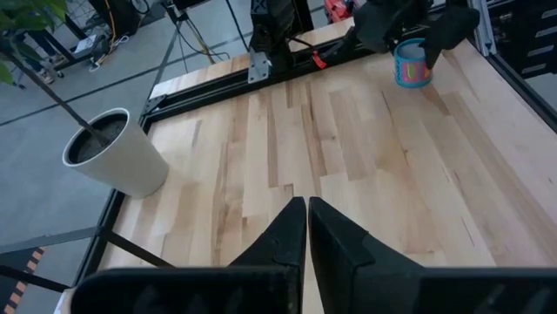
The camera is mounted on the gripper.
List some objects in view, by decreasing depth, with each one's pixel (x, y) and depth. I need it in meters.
- white plant pot: [131, 164]; 0.496 m
- green potted plant: [110, 148]; 0.454 m

